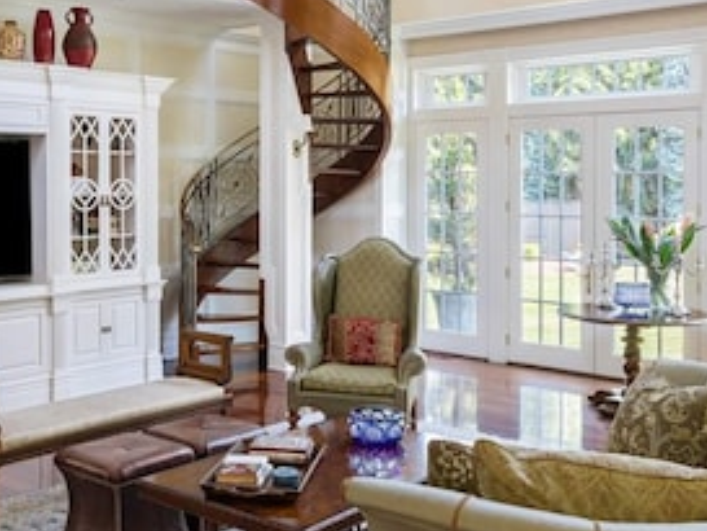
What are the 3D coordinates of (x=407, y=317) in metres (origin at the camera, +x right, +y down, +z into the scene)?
(0.34, 0.32, 5.95)

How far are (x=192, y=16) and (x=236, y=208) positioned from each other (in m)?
1.85

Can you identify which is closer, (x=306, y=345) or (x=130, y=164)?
(x=306, y=345)

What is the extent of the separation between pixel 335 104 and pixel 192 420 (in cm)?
460

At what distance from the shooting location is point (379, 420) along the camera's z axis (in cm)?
395

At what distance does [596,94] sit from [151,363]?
4.38 meters

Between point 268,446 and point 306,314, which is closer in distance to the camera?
point 268,446

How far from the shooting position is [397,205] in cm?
897

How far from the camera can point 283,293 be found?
7604 millimetres

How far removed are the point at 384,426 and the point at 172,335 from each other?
4776 millimetres

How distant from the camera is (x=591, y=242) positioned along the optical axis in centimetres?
792

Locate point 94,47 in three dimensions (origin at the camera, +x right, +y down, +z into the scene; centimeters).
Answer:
(-200, -168, 675)

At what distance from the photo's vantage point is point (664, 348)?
767 cm

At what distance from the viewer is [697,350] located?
742 centimetres

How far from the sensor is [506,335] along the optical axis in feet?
27.7

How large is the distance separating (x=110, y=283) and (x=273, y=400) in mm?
1527

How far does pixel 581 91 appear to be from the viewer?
7939mm

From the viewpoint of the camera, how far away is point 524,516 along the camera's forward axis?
2027 millimetres

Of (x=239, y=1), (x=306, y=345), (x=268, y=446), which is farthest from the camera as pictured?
(x=239, y=1)

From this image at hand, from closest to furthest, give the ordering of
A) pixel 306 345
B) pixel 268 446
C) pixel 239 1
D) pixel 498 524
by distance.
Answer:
1. pixel 498 524
2. pixel 268 446
3. pixel 306 345
4. pixel 239 1

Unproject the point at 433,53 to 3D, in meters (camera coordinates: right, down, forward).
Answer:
(0.76, -2.05, 8.67)

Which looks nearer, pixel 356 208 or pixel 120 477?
pixel 120 477

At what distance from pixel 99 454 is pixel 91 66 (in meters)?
3.89
